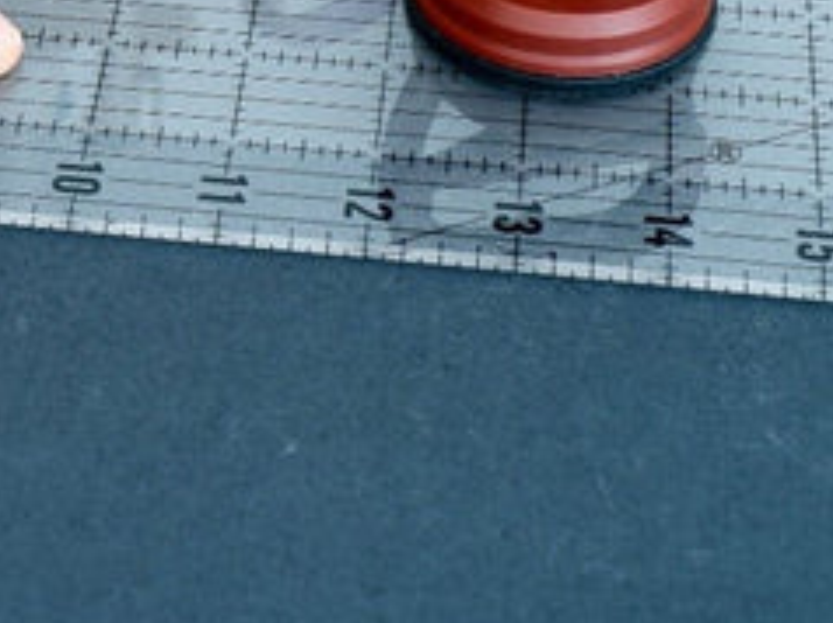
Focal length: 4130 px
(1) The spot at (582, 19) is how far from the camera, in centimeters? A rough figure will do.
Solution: roughly 77 cm
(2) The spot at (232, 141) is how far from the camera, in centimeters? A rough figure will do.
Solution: roughly 77 cm
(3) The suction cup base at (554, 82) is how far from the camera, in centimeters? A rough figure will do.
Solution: roughly 77 cm
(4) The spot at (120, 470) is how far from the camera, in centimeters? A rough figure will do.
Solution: roughly 71 cm
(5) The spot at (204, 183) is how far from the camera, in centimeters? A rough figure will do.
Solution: roughly 76 cm
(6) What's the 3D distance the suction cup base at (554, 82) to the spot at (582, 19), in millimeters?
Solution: roughly 14 mm
